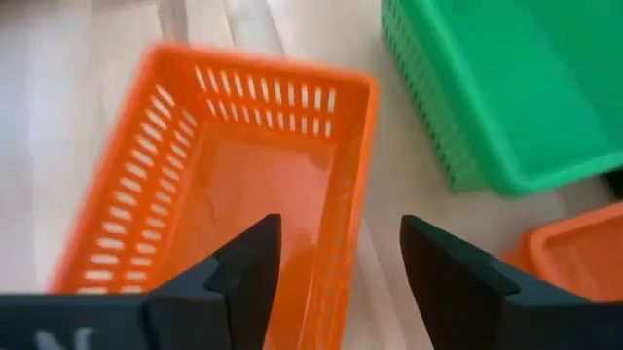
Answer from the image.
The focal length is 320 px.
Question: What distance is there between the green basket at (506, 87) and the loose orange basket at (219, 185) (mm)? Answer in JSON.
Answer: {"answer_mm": 204}

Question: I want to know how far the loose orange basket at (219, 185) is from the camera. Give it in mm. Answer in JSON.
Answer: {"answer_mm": 196}

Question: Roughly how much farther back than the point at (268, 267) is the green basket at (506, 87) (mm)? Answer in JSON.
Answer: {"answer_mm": 133}

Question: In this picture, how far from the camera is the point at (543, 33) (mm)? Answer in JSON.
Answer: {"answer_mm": 222}

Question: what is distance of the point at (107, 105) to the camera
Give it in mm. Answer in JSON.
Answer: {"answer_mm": 219}

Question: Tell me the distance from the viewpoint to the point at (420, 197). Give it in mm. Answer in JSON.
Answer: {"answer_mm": 200}

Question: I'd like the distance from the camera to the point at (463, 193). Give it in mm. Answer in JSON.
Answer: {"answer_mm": 200}

